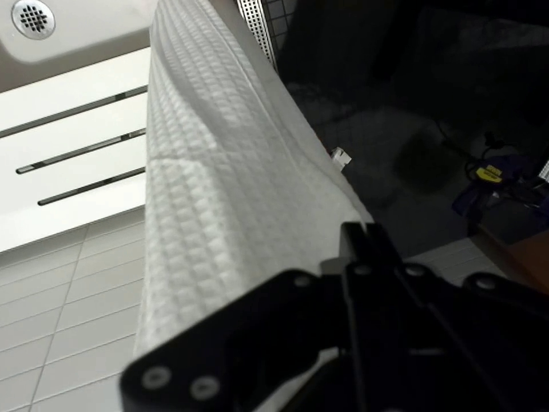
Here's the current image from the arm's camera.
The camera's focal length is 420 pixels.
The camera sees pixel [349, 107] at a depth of 1.60 m.
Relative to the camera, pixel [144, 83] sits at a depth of 0.96 m.
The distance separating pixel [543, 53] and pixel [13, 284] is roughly 1.96 m.
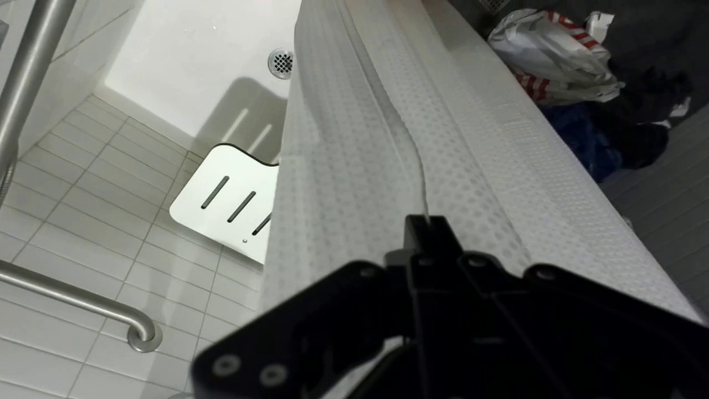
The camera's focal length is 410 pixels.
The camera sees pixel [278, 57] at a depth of 1.50 m.
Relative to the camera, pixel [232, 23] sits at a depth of 1.41 m.
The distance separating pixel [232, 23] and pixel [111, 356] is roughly 1.09 m.
